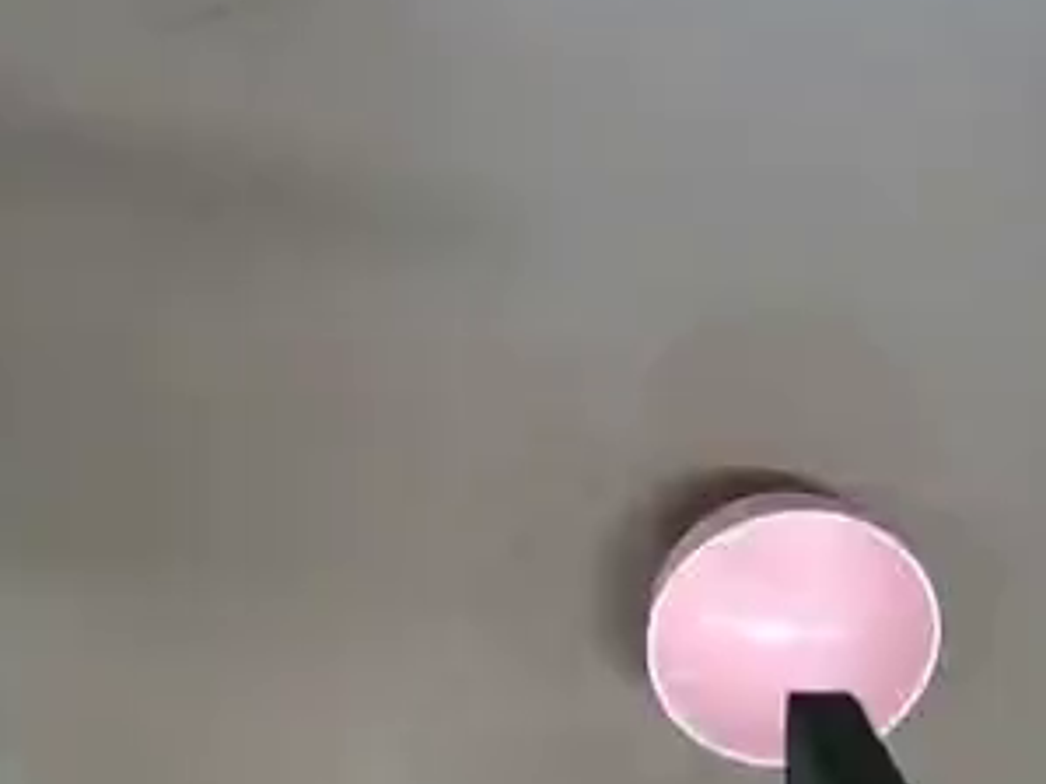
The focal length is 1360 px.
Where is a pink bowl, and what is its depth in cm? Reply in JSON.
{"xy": [785, 600], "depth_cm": 58.3}
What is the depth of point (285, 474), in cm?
58.9
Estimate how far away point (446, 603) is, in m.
0.606
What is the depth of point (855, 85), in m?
0.541
